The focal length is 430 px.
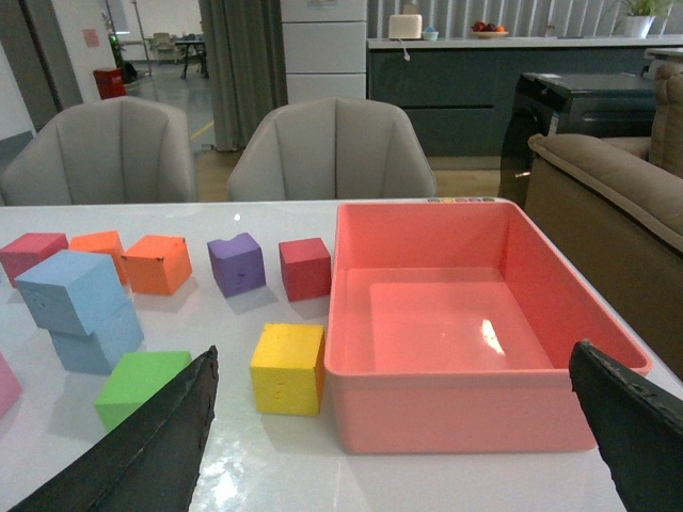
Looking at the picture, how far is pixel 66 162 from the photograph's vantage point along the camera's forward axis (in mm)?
1035

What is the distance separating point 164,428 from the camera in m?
0.075

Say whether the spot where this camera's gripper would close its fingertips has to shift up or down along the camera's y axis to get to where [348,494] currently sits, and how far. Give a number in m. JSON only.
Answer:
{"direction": "down", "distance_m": 0.169}

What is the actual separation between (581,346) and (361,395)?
254 mm

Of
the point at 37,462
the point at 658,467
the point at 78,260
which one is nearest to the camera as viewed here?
the point at 658,467

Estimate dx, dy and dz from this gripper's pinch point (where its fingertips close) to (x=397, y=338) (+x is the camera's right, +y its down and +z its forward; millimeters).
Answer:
(58, 70, 407)

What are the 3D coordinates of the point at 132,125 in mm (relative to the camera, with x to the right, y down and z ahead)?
(-509, -331, 1026)

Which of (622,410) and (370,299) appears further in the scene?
(370,299)

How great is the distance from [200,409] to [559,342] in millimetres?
443

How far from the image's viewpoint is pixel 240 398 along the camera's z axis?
43.4cm

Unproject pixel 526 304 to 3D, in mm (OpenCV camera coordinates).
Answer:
(230, 54, 528)

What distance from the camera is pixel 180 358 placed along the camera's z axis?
39.4 centimetres

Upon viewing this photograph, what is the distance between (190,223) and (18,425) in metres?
0.458

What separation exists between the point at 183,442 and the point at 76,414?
16.92 inches

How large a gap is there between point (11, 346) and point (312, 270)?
0.375m

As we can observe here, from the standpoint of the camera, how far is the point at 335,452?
1.242ft

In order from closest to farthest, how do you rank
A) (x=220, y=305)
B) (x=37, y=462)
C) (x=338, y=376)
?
1. (x=338, y=376)
2. (x=37, y=462)
3. (x=220, y=305)

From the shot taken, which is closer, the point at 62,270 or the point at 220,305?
the point at 62,270

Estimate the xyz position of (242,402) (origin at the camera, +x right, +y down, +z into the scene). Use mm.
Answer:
(-100, 143, 429)

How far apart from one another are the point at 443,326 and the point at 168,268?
37.4 centimetres

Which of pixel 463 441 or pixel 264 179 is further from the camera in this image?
pixel 264 179

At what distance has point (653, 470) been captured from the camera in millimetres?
76

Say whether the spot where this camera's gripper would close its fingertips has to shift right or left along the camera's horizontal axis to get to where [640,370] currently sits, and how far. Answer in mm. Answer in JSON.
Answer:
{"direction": "right", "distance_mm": 213}

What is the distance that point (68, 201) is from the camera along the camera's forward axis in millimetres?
1072

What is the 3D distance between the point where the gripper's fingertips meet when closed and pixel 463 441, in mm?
307

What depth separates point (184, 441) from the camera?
0.082 metres

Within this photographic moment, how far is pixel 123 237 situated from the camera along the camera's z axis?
0.761 metres
